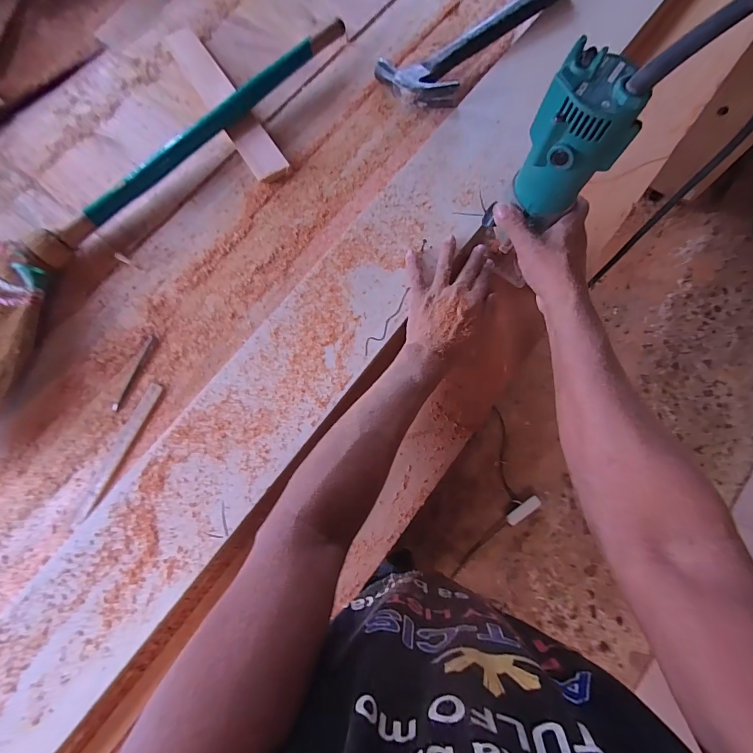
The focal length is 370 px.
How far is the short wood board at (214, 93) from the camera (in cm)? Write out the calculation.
Edge pixels: (175, 32), (278, 178)
Real size ≈ 26.9 cm
Size in pixels = √((278 − 175)² + (178 − 32)²) = 179 px
Distance from the camera = focal length × real size / size in pixels = 370 × 26.9 / 179 = 55.6 cm
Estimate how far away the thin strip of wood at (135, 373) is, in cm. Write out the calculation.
Edge pixels: (153, 335), (112, 410)
Real size ≈ 10.7 cm
Size in pixels = √((153 − 112)² + (410 − 335)²) = 85 px
Distance from the camera = focal length × real size / size in pixels = 370 × 10.7 / 85 = 46.6 cm
